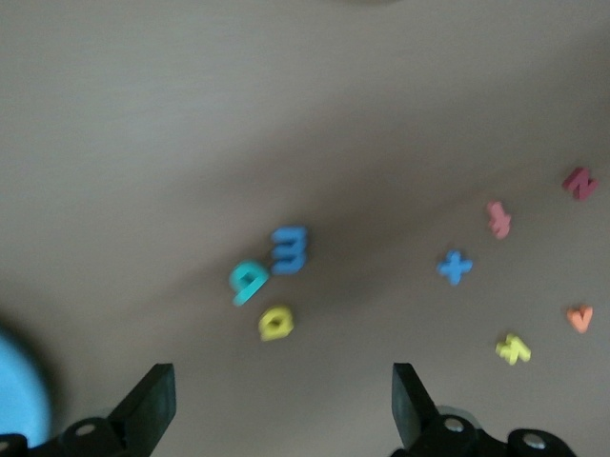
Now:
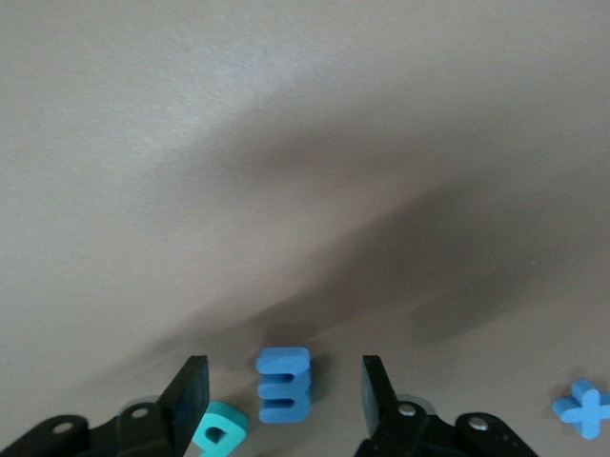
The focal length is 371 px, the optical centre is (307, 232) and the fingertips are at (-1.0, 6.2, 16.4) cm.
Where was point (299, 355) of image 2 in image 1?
[298, 230]
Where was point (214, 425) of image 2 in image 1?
[248, 272]
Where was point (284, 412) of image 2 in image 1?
[288, 266]
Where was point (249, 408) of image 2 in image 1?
[266, 266]
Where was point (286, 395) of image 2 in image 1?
[289, 255]
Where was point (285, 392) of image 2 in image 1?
[289, 253]
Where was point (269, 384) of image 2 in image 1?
[279, 249]
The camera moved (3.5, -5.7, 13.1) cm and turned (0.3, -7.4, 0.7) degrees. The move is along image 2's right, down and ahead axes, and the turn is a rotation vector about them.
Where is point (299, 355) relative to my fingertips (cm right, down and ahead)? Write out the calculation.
In image 1: (298, 230)
Lens distortion: small
Without the rotation = (298, 230) rotated by (-0.3, 7.4, -0.7) degrees = (346, 232)
Shift in y = 232 - 355 = -123 px
Pixels from centre = 232 - 232 = 0 px
Depth = (focal length · move down - pixels from centre · move ahead) / shift = (371 · (-5.7) - 0 · 13.1) / (-123) = (-2114.7 - 0) / (-123) = -2114.7 / (-123) = 17.2 cm
Right of the camera = (x - centre x) · depth / focal length = (299 - 307) · 17.2 / 371 = -0.4 cm
Down from the camera = (y - centre y) · depth / focal length = (355 - 232) · 17.2 / 371 = 5.7 cm
From the fingertips = (right, down, depth) - fingertips = (-0.4, 5.7, 17.2) - (-1.0, 6.2, 16.4) = (0.6, -0.5, 0.8) cm
Would closing now pinch that exact spot? maybe
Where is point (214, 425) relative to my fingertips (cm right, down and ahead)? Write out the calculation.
In image 1: (248, 272)
Lens distortion: small
Without the rotation = (248, 272) rotated by (-0.3, 7.4, -0.7) degrees = (297, 274)
Shift in y = 274 - 425 = -151 px
Pixels from centre = 274 - 232 = 42 px
Depth = (focal length · move down - pixels from centre · move ahead) / shift = (371 · (-5.7) - 42 · 13.1) / (-151) = (-2114.7 - 550.2) / (-151) = -2664.9 / (-151) = 17.6 cm
Right of the camera = (x - centre x) · depth / focal length = (214 - 307) · 17.6 / 371 = -4.4 cm
Down from the camera = (y - centre y) · depth / focal length = (425 - 232) · 17.6 / 371 = 9.2 cm
From the fingertips = (right, down, depth) - fingertips = (-4.4, 9.2, 17.6) - (-1.0, 6.2, 16.4) = (-3.4, 3.0, 1.2) cm
Would closing now pinch that exact spot? no
